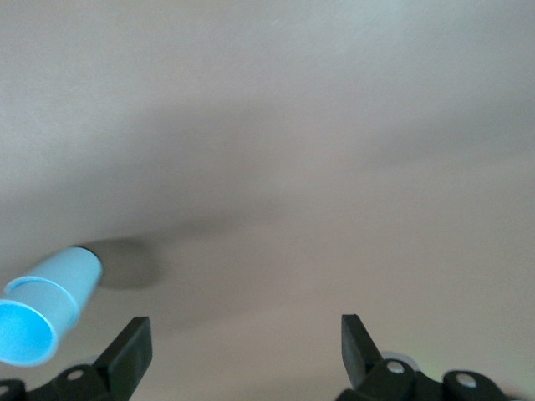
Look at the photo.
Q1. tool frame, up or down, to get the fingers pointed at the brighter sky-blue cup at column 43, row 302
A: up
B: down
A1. B

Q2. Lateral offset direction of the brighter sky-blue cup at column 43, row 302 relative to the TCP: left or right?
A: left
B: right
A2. A

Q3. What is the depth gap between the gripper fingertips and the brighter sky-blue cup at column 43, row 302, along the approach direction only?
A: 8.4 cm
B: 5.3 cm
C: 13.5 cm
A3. C

